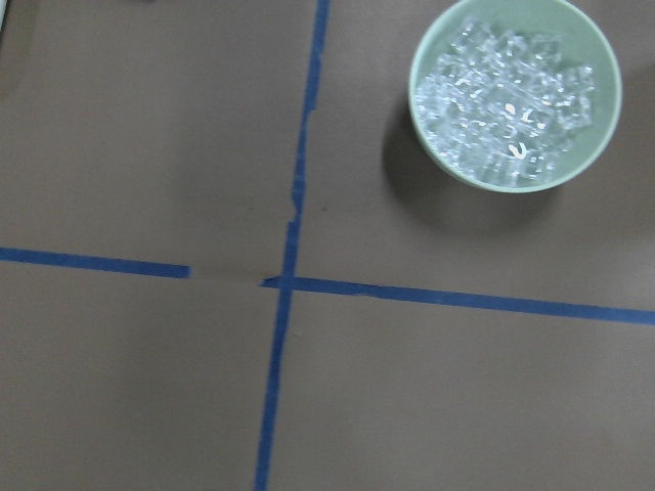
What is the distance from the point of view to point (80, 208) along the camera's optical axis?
0.353 metres

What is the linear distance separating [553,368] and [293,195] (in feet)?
0.752

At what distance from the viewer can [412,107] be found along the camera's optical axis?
0.299 metres

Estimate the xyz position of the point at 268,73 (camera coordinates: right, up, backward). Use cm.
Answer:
(-4.6, 13.0, -36.1)

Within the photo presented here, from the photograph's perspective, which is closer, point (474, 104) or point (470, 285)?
point (474, 104)

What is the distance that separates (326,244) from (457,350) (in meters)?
0.123

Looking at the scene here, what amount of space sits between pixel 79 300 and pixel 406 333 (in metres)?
0.242

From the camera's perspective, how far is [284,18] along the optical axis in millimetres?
364

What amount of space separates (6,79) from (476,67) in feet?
1.146

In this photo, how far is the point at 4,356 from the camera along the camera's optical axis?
0.345 m

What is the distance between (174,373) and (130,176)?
0.493ft

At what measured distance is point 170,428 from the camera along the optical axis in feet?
1.123

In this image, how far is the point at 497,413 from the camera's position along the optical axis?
343mm

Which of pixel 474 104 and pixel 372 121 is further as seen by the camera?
pixel 372 121

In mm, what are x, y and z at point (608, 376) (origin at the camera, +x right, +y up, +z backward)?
(204, -97, -345)

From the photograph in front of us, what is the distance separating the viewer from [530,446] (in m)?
0.342

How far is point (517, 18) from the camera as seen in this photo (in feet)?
1.038

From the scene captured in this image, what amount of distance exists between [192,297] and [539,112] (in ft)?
0.906

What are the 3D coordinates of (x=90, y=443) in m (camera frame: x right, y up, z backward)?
(-0.172, -0.144, -0.341)

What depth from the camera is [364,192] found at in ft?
1.162

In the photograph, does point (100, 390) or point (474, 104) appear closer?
point (474, 104)
